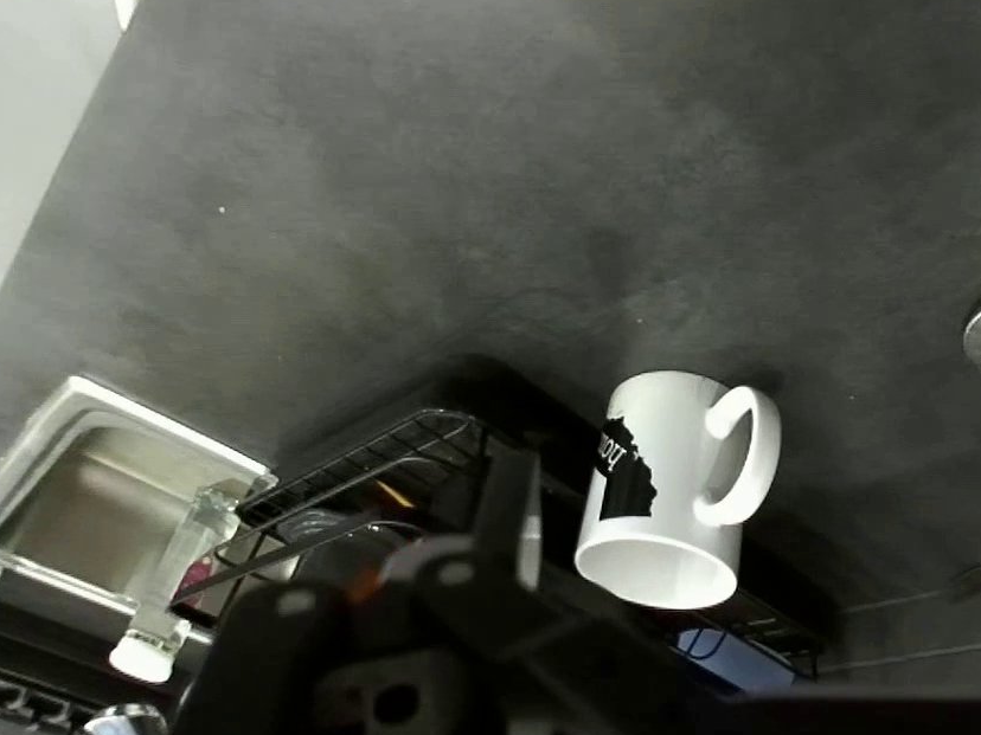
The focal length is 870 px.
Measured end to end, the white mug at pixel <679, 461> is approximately 13 cm.
